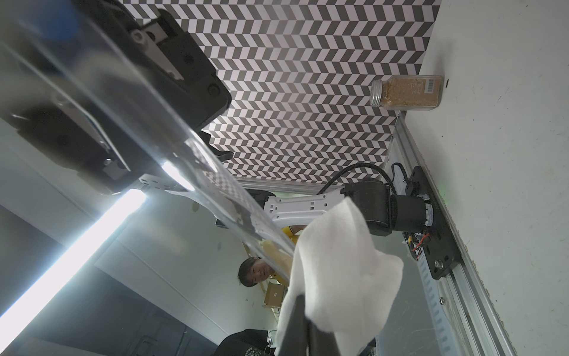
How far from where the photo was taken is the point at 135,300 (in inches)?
78.36

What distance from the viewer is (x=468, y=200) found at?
25.5 cm

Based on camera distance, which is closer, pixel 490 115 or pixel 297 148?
pixel 490 115

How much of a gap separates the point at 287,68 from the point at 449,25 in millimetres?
330

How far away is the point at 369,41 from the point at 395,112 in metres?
0.176

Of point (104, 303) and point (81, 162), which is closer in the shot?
point (81, 162)

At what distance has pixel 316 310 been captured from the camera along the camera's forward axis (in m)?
0.070

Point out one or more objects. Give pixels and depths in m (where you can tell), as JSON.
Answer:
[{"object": "spice jar", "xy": [407, 92], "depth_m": 0.334}, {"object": "clear test tube", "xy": [191, 166]}, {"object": "small white tissue", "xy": [335, 271]}]

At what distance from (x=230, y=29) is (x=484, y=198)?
568 mm

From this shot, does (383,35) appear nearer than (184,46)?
No

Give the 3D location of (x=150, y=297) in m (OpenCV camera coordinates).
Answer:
(-1.494, 1.059, 2.007)

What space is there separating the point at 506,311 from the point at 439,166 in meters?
0.191

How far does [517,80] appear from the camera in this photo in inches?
7.62

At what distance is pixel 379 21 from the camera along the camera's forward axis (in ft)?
1.380

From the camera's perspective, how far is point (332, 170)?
723 millimetres

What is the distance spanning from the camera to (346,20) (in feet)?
1.404

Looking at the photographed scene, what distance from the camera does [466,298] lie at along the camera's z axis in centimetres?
25.2

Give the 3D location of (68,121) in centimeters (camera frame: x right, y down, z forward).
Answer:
(-12.0, -3.1, 10.4)
